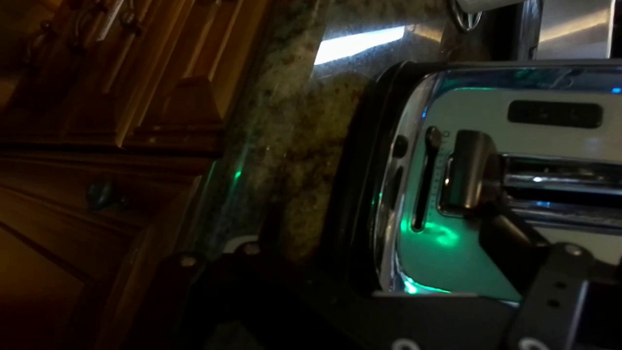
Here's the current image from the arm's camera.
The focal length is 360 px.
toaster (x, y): (447, 264)
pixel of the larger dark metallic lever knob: (469, 170)
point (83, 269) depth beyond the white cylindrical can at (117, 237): Not found
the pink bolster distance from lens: Can't see any pink bolster
